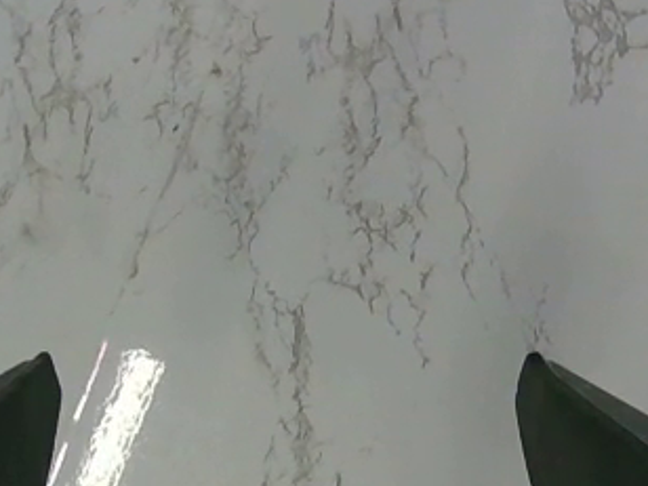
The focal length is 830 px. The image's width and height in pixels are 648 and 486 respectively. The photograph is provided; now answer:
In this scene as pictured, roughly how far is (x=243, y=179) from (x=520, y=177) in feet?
0.374

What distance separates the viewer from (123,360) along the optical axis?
0.341 meters

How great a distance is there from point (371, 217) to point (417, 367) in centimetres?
6.3

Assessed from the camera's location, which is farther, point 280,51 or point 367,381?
point 280,51

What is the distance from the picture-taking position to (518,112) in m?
0.339

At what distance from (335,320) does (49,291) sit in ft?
0.408

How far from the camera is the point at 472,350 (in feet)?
1.070

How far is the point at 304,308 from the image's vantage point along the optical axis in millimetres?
336

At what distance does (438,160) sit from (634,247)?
8.4 centimetres

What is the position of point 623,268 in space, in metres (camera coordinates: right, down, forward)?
(0.117, 0.010, 0.325)

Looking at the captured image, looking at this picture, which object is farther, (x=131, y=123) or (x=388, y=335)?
(x=131, y=123)

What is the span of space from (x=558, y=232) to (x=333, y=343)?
100 mm

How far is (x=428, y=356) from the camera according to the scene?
0.328 metres

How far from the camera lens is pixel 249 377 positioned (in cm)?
33.4

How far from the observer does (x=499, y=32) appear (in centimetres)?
34.6

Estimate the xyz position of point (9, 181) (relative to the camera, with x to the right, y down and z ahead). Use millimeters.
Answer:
(-139, -27, 360)

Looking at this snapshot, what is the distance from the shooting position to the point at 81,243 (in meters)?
0.352

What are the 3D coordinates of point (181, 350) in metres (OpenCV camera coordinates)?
(-0.059, 0.045, 0.339)

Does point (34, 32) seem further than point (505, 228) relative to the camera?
Yes

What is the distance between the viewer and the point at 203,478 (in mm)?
330

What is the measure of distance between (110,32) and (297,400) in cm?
18.2
